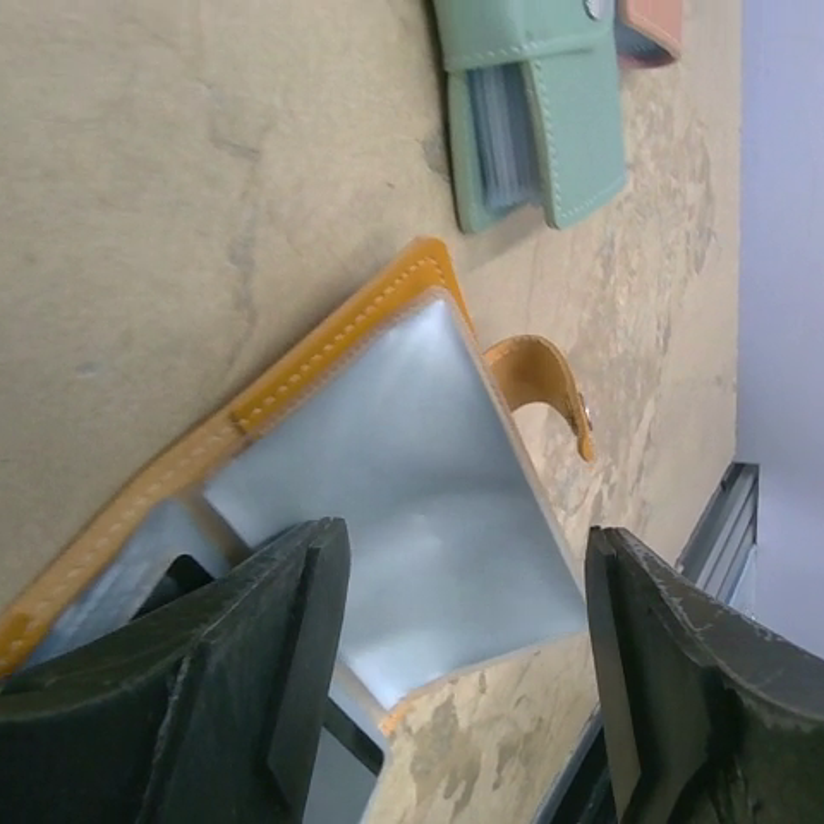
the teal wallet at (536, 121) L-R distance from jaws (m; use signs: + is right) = +0.016
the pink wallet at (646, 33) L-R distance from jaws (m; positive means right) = +0.054
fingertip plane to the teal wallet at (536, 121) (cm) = 9.4
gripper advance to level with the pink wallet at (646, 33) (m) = 0.171
